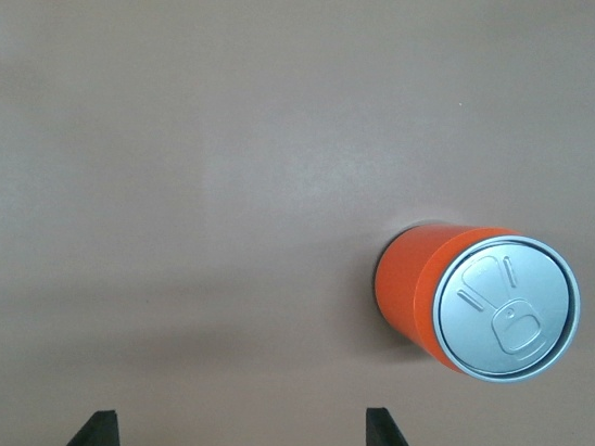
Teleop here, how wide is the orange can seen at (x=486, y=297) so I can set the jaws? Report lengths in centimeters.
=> 16.8
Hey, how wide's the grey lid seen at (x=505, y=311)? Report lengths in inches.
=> 6.5
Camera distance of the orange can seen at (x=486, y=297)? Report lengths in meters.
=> 0.464
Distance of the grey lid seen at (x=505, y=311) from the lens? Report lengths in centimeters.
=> 46.5
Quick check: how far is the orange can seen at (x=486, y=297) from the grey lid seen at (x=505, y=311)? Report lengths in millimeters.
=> 27
